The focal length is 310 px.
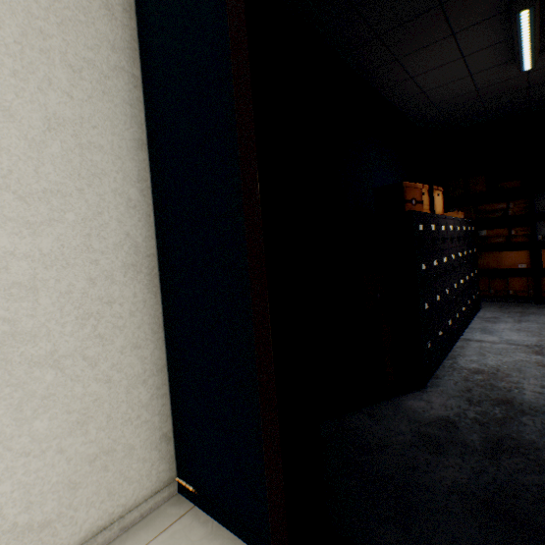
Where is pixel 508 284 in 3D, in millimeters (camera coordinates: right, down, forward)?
(3757, 166, 5105)

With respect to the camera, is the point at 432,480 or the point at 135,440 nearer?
the point at 135,440

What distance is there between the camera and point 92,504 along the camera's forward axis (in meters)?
1.28

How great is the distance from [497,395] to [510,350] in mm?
1086

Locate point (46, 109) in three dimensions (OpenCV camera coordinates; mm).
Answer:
(-858, -622, 1146)

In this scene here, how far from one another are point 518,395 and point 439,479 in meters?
1.16

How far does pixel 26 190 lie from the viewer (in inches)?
43.3

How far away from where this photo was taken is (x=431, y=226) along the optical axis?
2769 mm

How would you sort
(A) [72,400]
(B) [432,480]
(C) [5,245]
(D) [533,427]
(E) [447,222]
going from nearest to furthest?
(C) [5,245] < (A) [72,400] < (B) [432,480] < (D) [533,427] < (E) [447,222]

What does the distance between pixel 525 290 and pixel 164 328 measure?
222 inches

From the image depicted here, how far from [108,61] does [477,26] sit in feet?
10.3

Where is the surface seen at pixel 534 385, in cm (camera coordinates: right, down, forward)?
(189, 80, 234)

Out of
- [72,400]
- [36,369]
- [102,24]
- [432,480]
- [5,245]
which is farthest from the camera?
[432,480]

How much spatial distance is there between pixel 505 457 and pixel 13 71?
8.88ft

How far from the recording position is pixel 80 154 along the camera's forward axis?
1.24 m

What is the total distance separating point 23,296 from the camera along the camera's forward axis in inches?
43.2

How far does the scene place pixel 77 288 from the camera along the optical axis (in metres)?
1.23

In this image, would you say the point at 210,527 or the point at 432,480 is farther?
the point at 432,480

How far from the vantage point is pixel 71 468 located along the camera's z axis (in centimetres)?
122

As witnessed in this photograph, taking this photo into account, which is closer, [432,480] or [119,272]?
[119,272]

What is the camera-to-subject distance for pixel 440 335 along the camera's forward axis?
287 cm

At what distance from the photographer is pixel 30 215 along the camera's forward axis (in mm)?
1113

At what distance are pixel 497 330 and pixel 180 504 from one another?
3.76 m
